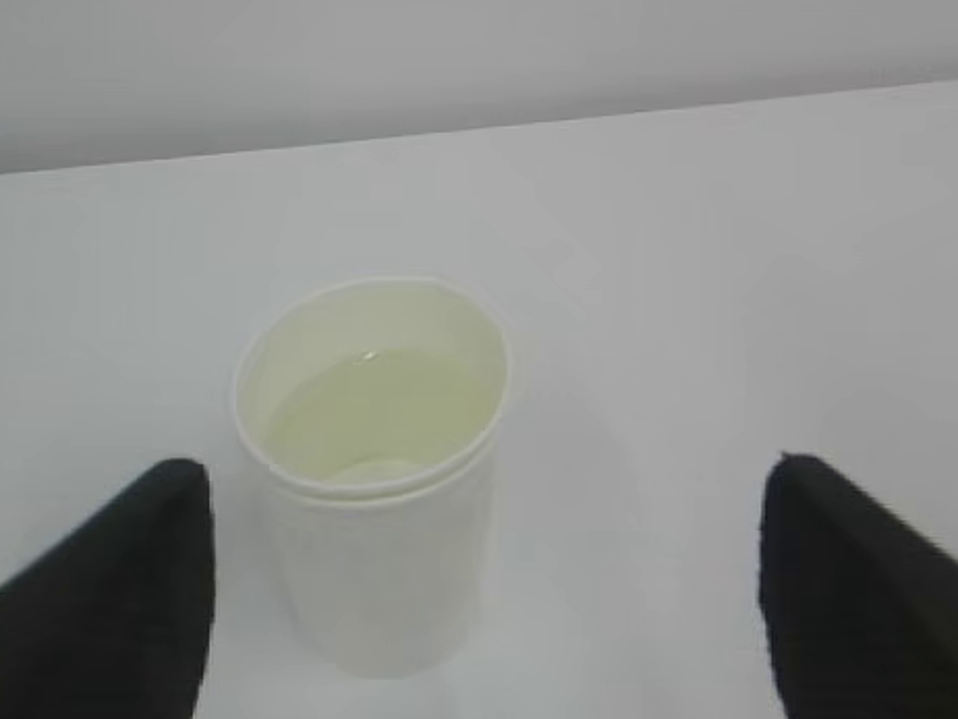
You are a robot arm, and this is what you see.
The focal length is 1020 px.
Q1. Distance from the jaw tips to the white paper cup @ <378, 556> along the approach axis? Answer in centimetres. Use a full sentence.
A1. The axial distance from the jaws to the white paper cup @ <378, 556> is 9.3 centimetres.

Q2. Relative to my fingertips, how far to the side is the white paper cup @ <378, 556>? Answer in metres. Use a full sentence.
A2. To line the gripper up with the white paper cup @ <378, 556>, it needs to move 0.024 metres to the left.

